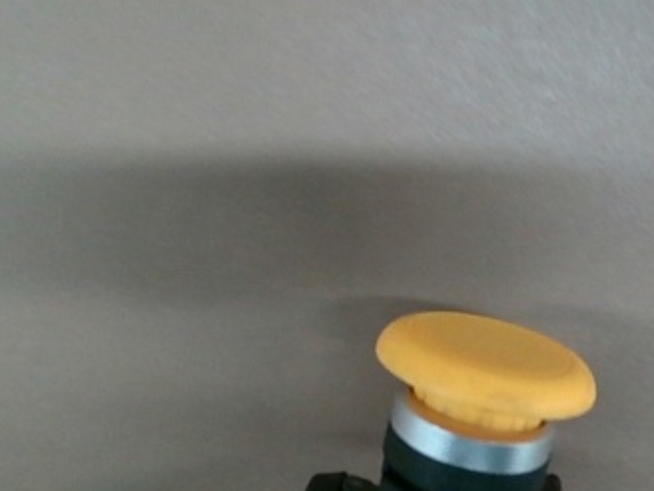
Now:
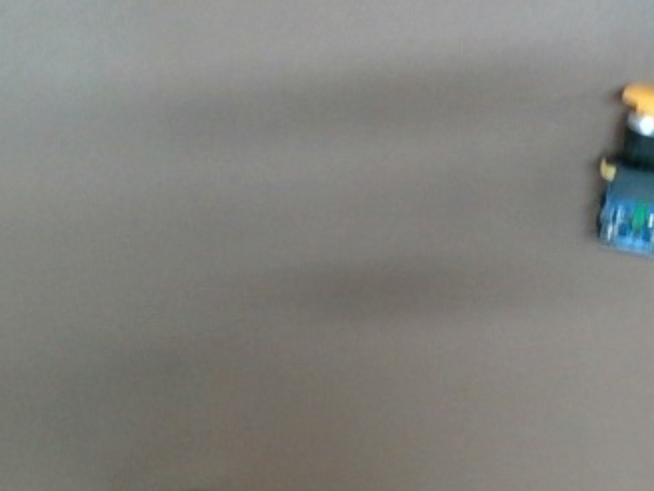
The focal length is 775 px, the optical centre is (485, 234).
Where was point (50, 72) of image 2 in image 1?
out of view
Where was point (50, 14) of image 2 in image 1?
out of view
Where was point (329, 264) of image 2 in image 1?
out of view
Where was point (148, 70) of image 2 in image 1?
out of view
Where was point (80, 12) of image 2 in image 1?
out of view
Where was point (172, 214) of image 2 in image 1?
out of view
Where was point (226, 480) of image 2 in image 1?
out of view
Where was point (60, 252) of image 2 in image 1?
out of view
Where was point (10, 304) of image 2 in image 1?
out of view
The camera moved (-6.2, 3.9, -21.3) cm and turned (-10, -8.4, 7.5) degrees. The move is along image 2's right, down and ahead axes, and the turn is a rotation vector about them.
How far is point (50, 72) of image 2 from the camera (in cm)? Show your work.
Match in image 1: out of view, so can't triangulate
Estimated depth ≈ 40.1 cm
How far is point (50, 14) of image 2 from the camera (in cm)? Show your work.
Match in image 1: out of view, so can't triangulate
Estimated depth ≈ 39.2 cm
